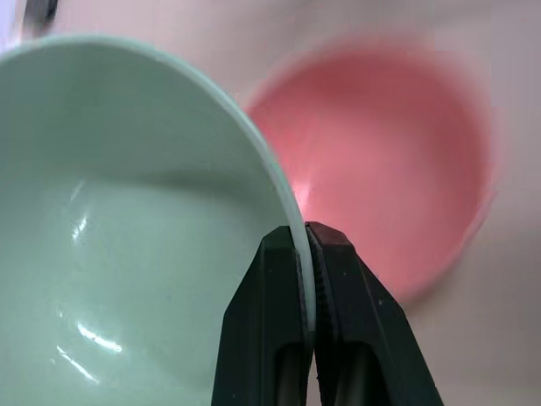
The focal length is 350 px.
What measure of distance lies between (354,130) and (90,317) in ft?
0.63

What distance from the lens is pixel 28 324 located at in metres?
0.13

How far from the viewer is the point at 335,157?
241mm

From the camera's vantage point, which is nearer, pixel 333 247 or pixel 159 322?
pixel 333 247

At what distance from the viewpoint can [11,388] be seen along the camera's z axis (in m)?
0.12

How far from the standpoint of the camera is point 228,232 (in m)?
0.11

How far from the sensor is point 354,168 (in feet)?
0.76

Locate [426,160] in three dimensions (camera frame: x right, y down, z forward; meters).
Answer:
(0.094, -0.025, 0.207)

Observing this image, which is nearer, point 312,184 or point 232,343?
point 232,343

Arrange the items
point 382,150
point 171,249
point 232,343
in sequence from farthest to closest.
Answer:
point 382,150
point 171,249
point 232,343

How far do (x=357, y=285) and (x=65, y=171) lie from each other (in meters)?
0.12

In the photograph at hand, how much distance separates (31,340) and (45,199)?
55mm

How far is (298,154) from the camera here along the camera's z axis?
0.25 m

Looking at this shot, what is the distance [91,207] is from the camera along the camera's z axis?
0.13m

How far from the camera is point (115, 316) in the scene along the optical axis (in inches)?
5.08

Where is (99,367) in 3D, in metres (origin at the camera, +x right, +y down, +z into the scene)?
(-0.065, 0.063, 0.128)

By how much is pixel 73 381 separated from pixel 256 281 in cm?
10.6

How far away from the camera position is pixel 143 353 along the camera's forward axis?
4.95 inches

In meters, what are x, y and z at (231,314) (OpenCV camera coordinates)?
(-0.007, 0.021, 0.063)

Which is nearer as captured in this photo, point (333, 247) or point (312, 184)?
point (333, 247)

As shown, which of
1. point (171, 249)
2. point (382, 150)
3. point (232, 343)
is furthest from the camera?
point (382, 150)
